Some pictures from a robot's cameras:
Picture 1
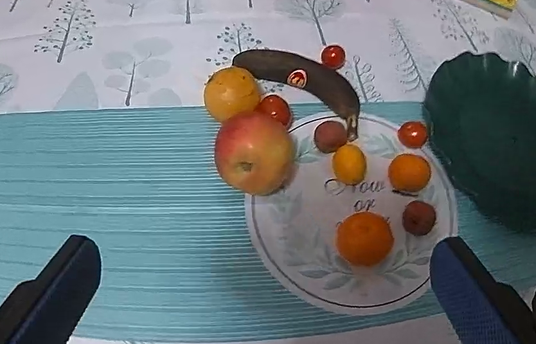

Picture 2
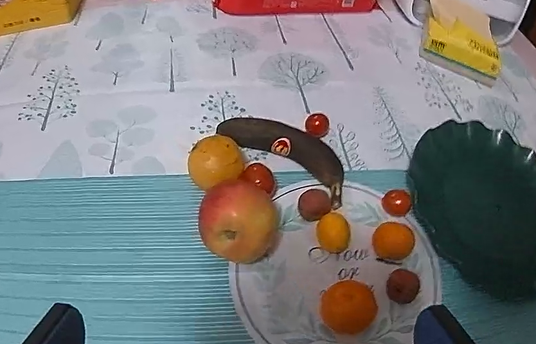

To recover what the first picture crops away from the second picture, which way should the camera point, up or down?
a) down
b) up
b
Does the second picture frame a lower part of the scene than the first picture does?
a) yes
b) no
b
